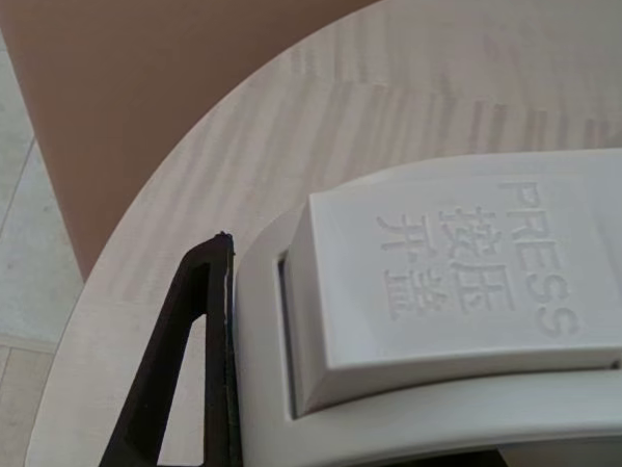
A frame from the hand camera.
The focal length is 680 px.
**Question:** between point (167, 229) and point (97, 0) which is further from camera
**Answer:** point (97, 0)

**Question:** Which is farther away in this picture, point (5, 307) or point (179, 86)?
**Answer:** point (5, 307)

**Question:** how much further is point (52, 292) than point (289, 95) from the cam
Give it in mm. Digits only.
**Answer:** 745

